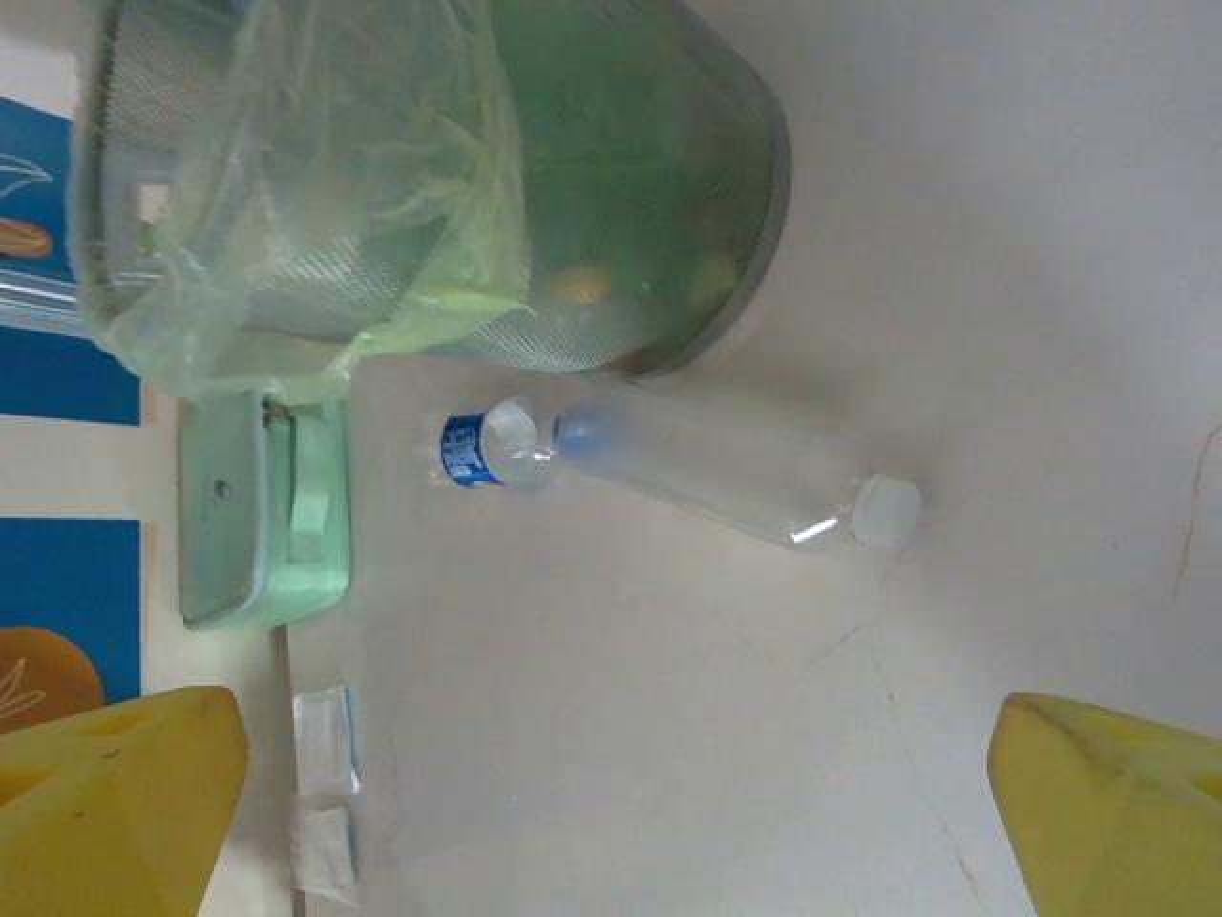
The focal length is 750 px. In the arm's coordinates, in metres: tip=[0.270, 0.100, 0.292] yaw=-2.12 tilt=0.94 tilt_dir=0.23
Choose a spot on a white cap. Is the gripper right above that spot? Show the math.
White cap: at (884, 520)
Spot straight below the gripper: (1109, 620)
Offset right in the image ≈ -0.073 m
Offset up in the image ≈ 0.040 m
Image right, in the arm's axes = (cos(yaw), sin(yaw)) = (cos(-2.12), sin(-2.12)) = (-0.522, -0.853)
Image up, in the arm's axes = (-sin(yaw), cos(yaw)) = (0.853, -0.522)
Move = offset right × image right + offset up × image up = -0.073 × (-0.522, -0.853) + 0.040 × (0.853, -0.522) = (0.072, 0.041) m
New position = tip + move = (0.270, 0.100) + (0.072, 0.041) = (0.342, 0.141) m
Length of the move = √(0.072² + 0.041²) = 0.083 m
Lined up (within 0.02 m)? 0.083 ≥ 0.02, so no
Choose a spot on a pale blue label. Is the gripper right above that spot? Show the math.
Pale blue label: at (464, 467)
Spot straight below the gripper: (1109, 620)
Offset right in the image ≈ -0.357 m
Offset up in the image ≈ 0.086 m
Image right, in the arm's axes = (cos(yaw), sin(yaw)) = (cos(-2.12), sin(-2.12)) = (-0.522, -0.853)
Image up, in the arm's axes = (-sin(yaw), cos(yaw)) = (0.853, -0.522)
Move = offset right × image right + offset up × image up = -0.357 × (-0.522, -0.853) + 0.086 × (0.853, -0.522) = (0.260, 0.260) m
New position = tip + move = (0.270, 0.100) + (0.260, 0.260) = (0.530, 0.360) m
Length of the move = √(0.260² + 0.260²) = 0.368 m
Lined up (within 0.02 m)? 0.368 ≥ 0.02, so no
